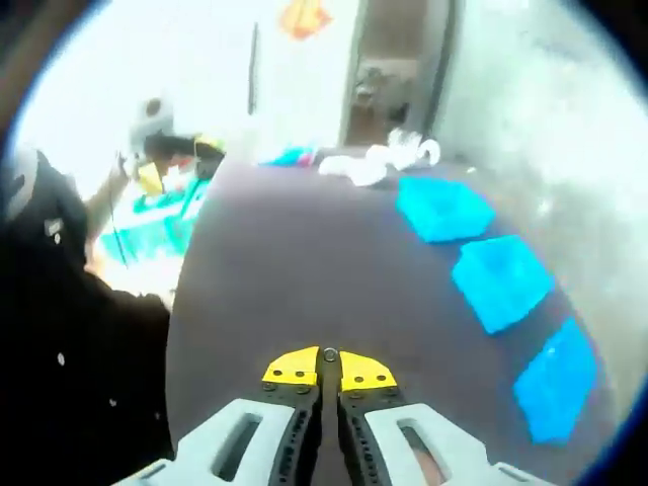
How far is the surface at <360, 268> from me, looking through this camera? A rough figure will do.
26 cm.
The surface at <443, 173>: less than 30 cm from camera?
No.
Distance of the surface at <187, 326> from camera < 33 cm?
Yes.
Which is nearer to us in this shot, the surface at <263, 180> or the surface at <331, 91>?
The surface at <263, 180>.
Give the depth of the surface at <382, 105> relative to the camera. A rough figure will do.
125 cm.
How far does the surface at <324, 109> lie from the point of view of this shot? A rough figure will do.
135 cm.
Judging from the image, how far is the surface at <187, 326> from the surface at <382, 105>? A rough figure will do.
161 cm.
